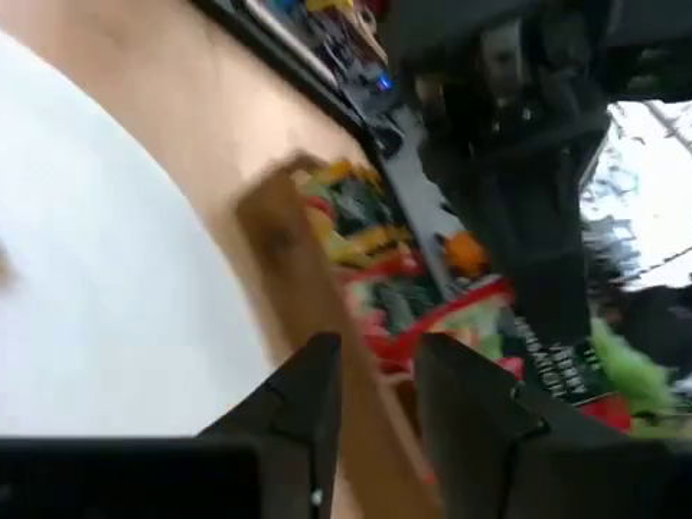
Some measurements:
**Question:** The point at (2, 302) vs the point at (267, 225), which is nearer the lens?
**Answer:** the point at (2, 302)

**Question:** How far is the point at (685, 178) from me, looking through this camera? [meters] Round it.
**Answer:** about 3.45 m

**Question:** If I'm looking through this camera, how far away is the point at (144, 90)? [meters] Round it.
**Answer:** about 0.31 m

